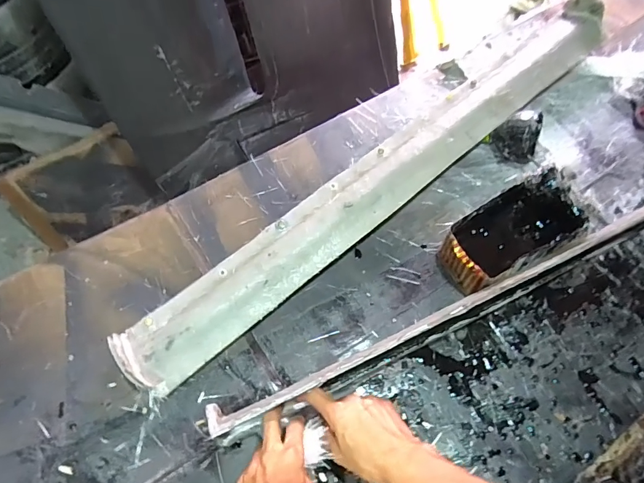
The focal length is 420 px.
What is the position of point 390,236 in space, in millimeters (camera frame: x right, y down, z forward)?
(111, -7, 669)

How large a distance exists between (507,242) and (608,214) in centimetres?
19.2

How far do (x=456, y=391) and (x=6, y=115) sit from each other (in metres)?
1.29

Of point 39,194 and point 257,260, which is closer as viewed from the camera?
point 257,260

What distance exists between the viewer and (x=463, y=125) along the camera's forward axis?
0.70 meters

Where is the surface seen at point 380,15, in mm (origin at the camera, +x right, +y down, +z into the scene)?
(179, -685, 1259)

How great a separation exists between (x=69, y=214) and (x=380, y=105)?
1.01 metres

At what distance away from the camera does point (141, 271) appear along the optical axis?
0.64m

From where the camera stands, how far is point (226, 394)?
0.56 metres

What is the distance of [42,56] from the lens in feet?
4.34

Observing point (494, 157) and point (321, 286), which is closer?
point (321, 286)

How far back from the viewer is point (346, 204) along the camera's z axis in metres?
0.64

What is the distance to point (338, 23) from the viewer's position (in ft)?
3.89

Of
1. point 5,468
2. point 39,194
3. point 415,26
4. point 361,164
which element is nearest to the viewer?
point 5,468

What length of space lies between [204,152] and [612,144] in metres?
0.95

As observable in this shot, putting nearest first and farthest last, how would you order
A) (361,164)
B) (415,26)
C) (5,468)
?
(5,468) < (361,164) < (415,26)

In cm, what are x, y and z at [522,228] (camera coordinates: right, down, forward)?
(31.4, -2.0, 64.5)

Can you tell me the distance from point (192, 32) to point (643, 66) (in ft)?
3.18

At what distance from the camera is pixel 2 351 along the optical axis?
22.75 inches

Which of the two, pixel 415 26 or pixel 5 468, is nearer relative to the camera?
pixel 5 468

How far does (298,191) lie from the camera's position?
708mm

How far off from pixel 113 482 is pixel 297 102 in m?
1.02

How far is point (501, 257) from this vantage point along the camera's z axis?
640 mm
